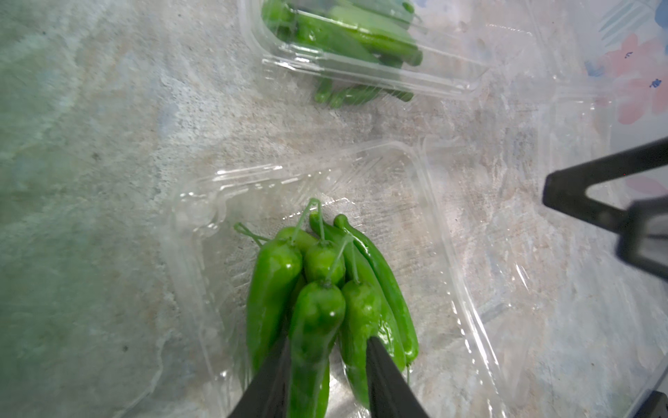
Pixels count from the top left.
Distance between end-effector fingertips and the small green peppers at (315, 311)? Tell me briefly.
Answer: Close to 0.5 inches.
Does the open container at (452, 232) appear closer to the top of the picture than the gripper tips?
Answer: Yes.
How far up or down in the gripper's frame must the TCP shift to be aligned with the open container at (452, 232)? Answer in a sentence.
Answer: The gripper should go 0.9 inches down.
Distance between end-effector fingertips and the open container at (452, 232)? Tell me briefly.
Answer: Close to 6.7 inches.
